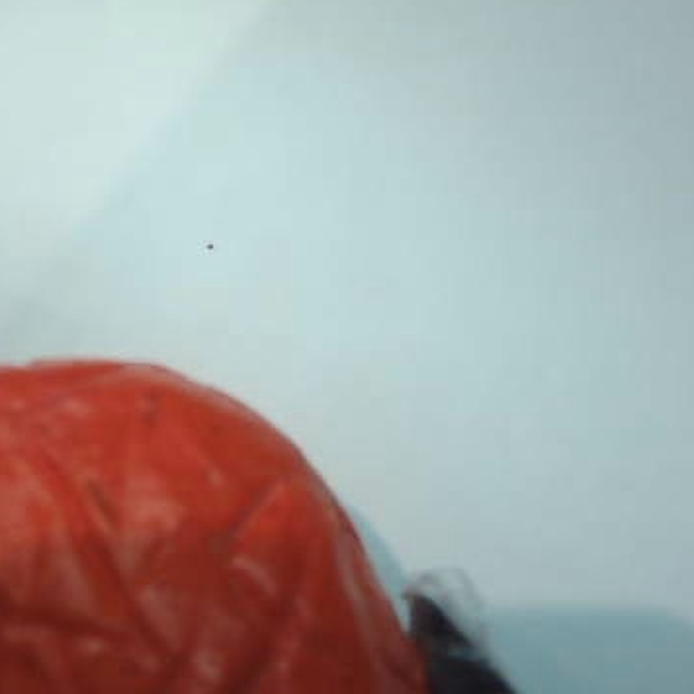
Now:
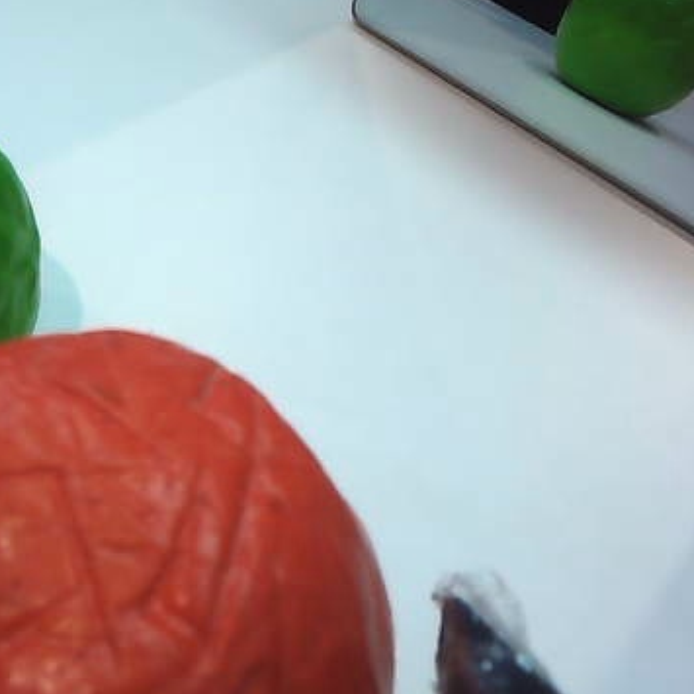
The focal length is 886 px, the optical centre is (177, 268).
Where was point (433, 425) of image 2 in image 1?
out of view
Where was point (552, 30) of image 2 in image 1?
out of view
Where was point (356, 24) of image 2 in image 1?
out of view
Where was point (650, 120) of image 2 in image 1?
out of view
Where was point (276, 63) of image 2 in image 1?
out of view
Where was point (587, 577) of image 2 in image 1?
[203, 2]
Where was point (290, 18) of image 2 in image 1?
out of view
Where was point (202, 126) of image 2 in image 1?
out of view
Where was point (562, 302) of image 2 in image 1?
out of view
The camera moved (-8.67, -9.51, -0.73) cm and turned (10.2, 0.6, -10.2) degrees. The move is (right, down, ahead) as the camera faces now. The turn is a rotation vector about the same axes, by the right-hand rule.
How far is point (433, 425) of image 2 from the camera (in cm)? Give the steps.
Match in image 1: out of view, so can't triangulate
Depth by eye ≈ 24.0 cm
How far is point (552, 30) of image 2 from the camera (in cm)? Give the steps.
Match in image 1: out of view, so can't triangulate
Depth by eye ≈ 29.9 cm
